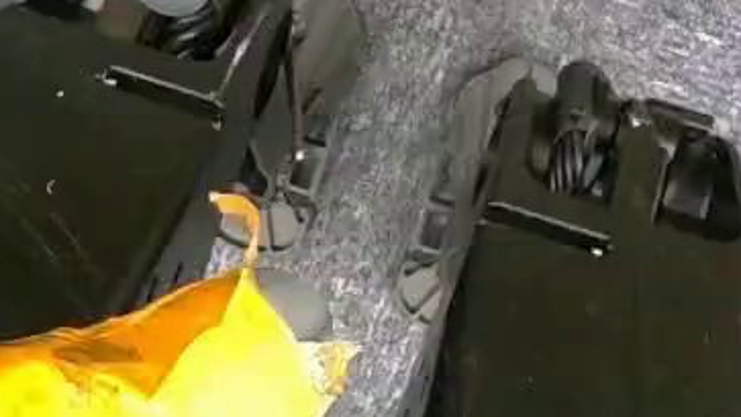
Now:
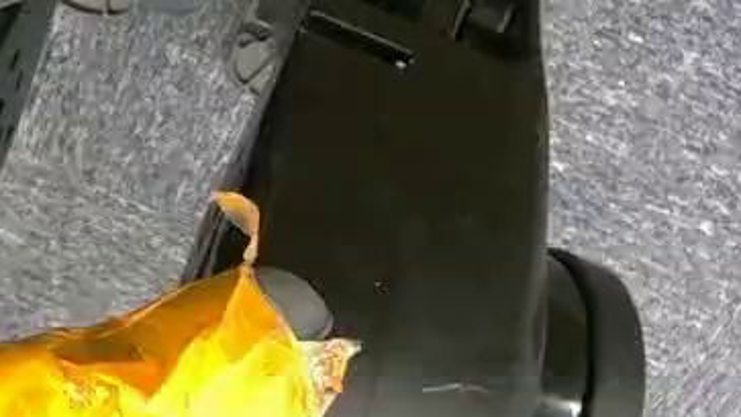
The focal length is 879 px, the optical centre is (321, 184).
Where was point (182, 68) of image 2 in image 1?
[352, 303]
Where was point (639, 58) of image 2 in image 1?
out of view
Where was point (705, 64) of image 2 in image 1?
out of view
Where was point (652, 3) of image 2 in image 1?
out of view
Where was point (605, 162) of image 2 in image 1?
out of view
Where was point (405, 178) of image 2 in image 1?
[622, 378]
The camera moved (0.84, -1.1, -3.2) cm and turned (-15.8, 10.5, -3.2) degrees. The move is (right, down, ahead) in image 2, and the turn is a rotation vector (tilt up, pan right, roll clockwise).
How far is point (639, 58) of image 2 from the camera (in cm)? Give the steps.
In image 1: out of view, so can't triangulate
Estimated depth ≈ 84.6 cm
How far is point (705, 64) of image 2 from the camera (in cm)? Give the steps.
In image 1: out of view, so can't triangulate
Estimated depth ≈ 84.6 cm
